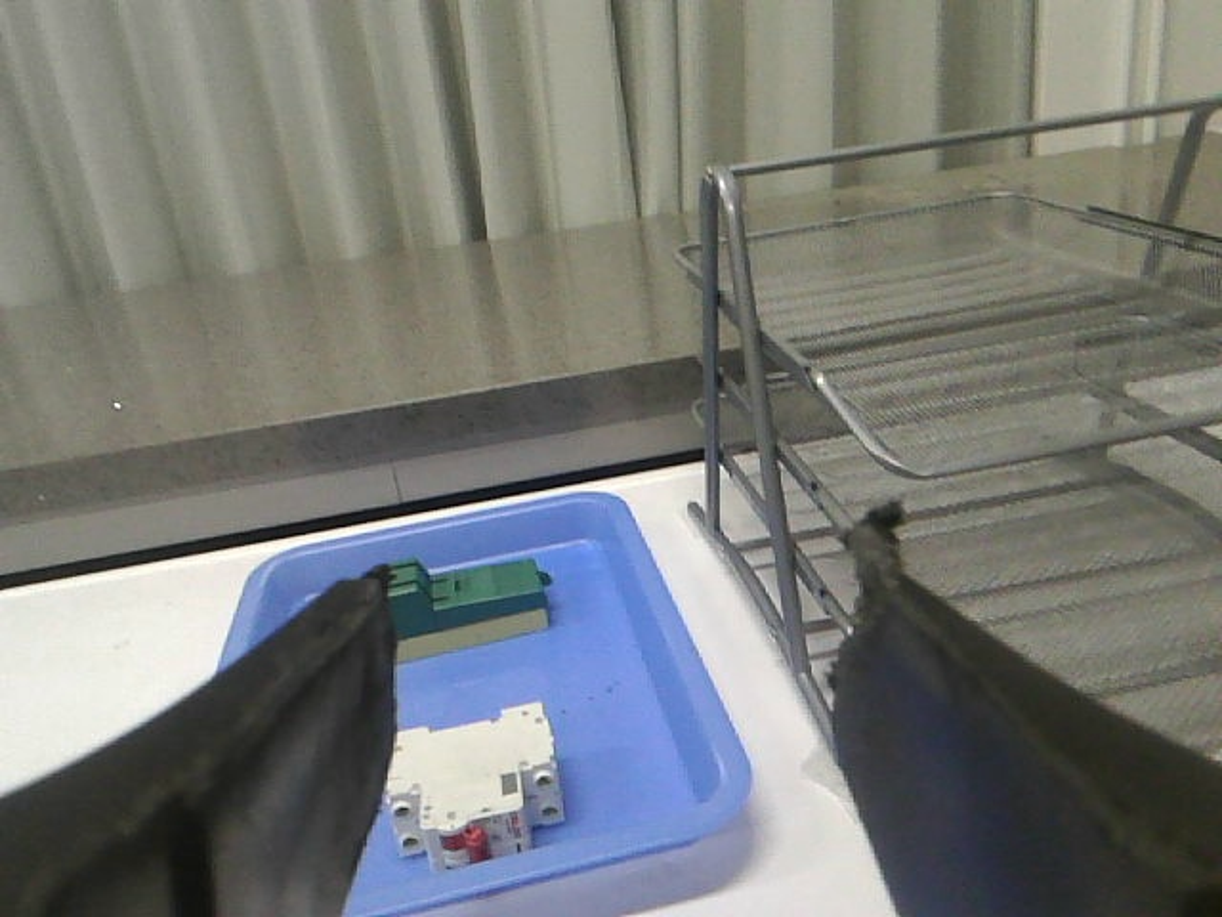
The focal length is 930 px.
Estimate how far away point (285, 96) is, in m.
1.195
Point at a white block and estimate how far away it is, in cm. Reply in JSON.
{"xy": [478, 784], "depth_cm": 41.4}
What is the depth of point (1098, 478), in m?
0.621
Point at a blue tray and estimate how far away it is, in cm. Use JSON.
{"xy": [657, 660], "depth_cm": 51.6}
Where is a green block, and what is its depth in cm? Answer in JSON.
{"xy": [470, 602], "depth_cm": 56.0}
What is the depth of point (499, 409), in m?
0.733
